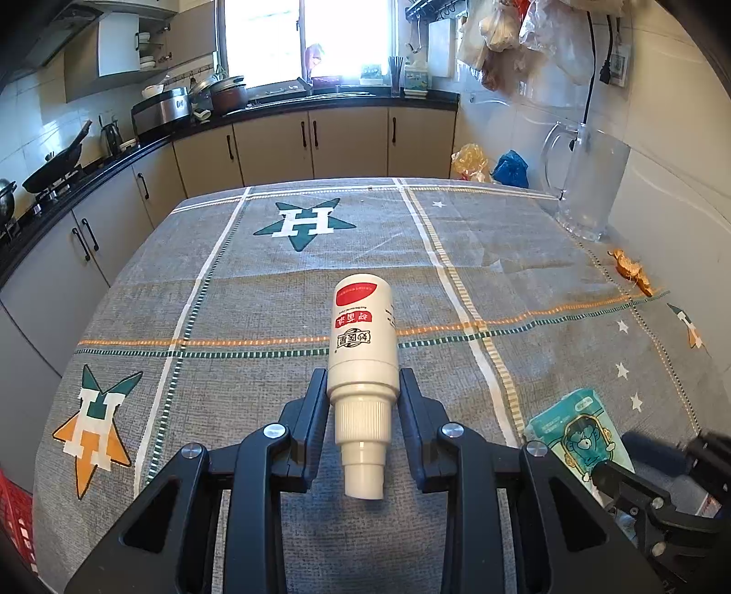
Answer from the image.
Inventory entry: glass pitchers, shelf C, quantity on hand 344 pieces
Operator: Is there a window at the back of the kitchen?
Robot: Yes, there is.
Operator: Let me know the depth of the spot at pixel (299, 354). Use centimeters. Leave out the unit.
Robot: 16.6
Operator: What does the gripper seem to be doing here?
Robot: It seems to be gripping a white bottle over the table, perhaps to pick it up or move it.
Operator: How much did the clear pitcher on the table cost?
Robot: I can't tell its price from the photo.
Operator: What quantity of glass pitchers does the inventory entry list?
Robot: The entry lists 344 pieces.
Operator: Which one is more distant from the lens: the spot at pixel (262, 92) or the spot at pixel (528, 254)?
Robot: spot at pixel (262, 92)
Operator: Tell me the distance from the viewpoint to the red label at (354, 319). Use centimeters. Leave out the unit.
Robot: 11.7
